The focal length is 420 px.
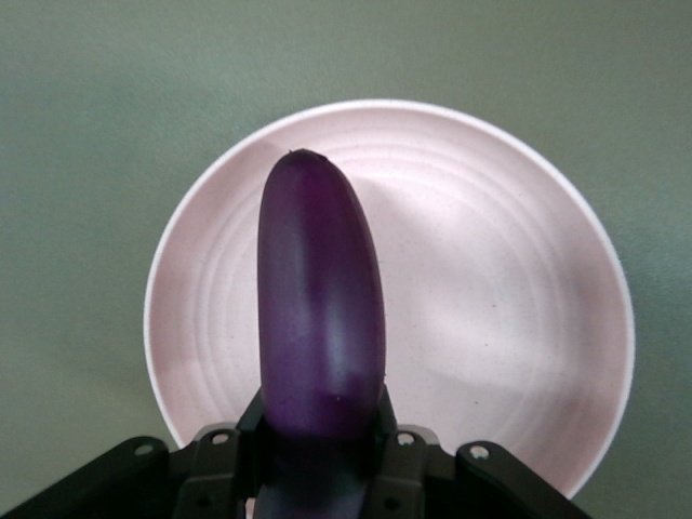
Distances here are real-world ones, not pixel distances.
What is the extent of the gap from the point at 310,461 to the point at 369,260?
2.37 inches

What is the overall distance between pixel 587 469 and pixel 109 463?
0.552 ft

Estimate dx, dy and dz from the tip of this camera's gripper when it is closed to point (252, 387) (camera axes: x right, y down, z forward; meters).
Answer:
(-0.036, -0.003, 0.037)

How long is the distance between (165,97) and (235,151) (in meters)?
0.059

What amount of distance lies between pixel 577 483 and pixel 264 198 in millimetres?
163

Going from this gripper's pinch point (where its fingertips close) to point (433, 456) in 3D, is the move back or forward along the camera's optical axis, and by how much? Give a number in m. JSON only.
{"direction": "back", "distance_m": 0.046}

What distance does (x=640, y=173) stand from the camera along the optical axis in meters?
0.170

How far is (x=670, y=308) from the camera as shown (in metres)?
0.177

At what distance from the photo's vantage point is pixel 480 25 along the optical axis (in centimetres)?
16.8

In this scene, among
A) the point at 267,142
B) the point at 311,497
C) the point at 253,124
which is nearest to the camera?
the point at 311,497

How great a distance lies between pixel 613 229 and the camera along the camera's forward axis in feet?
0.572

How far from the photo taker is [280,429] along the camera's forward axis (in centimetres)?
12.1

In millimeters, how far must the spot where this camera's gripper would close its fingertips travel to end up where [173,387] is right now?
74

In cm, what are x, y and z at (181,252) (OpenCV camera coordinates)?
(-7.1, -0.5, 17.7)

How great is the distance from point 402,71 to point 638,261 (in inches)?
5.01

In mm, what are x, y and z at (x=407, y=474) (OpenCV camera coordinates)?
(13, 49, 97)

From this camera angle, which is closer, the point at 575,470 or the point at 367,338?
the point at 367,338

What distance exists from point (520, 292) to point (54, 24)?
24.0cm

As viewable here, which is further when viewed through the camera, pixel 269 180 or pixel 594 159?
pixel 594 159

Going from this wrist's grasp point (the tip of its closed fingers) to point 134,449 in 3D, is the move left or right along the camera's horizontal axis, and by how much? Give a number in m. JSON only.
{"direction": "left", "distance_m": 0.046}

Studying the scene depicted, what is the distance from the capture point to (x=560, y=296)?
17.0cm

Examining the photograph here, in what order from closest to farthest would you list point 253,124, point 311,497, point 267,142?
point 311,497 → point 267,142 → point 253,124

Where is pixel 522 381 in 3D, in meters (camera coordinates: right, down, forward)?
(0.076, 0.051, 0.182)

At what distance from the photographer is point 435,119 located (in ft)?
0.503

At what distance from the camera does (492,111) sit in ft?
0.566

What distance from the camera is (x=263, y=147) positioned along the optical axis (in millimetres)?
163

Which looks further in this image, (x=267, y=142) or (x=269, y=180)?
(x=267, y=142)
